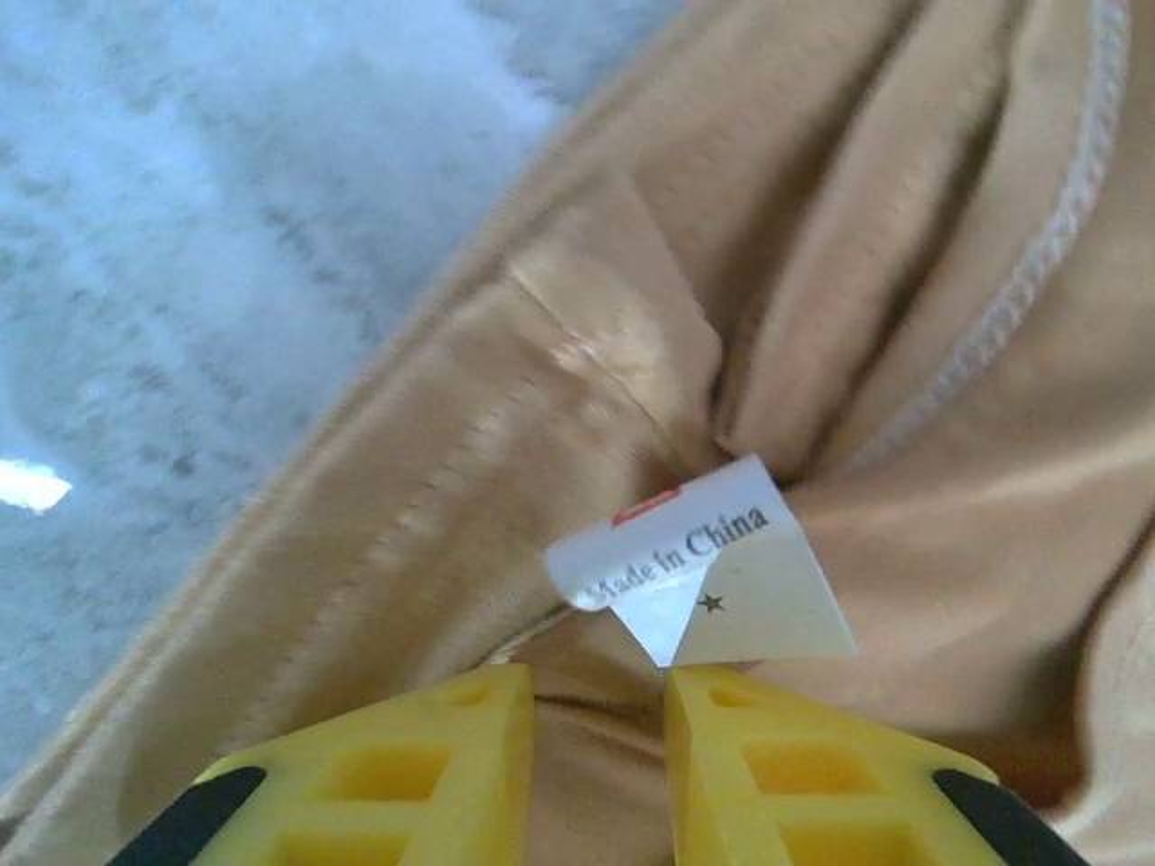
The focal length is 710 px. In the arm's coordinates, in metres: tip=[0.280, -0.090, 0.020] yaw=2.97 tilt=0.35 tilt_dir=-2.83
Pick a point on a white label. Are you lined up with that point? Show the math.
White label: pixel (704, 578)
Where the gripper would land: (596, 700)
Error right in the picture ≈ 0.009 m
Error up in the picture ≈ 0.023 m
Picture right, in the arm's axes = (cos(yaw), sin(yaw)) = (cos(2.97), sin(2.97)) = (-0.985, 0.171)
Picture up, in the arm's axes = (-sin(yaw), cos(yaw)) = (-0.171, -0.985)
Move = error right × picture right + error up × picture up = 0.009 × (-0.985, 0.171) + 0.023 × (-0.171, -0.985) = (-0.013, -0.021) m
Goal = tip + move = (0.280, -0.090) + (-0.013, -0.021) = (0.267, -0.111) m
Length of the move = √((-0.013)² + (-0.021)²) = 0.025 m
Lined up (within 0.02 m)? 0.025 ≥ 0.02, so no
